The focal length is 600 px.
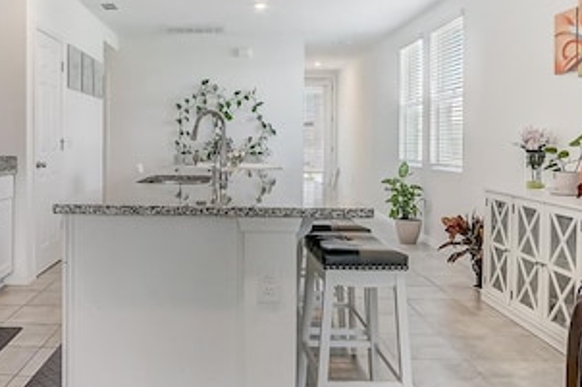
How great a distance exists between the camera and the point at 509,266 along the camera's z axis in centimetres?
426

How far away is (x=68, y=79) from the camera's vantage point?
543cm

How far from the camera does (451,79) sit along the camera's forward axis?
6260 millimetres

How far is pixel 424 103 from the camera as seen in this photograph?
23.2 ft

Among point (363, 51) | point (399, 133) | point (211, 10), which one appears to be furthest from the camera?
point (363, 51)

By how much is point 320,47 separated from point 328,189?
22.1 ft

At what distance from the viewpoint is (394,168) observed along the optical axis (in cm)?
835

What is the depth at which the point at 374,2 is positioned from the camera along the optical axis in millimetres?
6229

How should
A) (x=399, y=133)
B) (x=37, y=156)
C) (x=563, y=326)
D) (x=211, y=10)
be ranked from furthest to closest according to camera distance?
(x=399, y=133) → (x=211, y=10) → (x=37, y=156) → (x=563, y=326)

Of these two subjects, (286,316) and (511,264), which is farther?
(511,264)

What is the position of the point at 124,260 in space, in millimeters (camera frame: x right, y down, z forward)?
(-588, 236, 2058)

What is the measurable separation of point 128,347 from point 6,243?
2.59 metres

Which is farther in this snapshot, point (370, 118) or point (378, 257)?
point (370, 118)

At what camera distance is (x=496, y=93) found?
5.13 meters

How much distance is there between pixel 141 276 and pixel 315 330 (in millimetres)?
1288

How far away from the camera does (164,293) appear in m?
2.08

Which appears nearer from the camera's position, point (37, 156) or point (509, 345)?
point (509, 345)

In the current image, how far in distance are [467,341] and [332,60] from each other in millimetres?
7677

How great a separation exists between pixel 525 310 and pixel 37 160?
357 cm

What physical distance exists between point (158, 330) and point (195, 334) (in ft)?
0.42

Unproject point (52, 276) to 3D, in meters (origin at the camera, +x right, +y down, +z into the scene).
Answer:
(-1.95, 0.68, 4.72)

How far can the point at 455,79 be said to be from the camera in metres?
6.15

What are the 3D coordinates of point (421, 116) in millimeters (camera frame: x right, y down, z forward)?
(1460, -912, 7231)
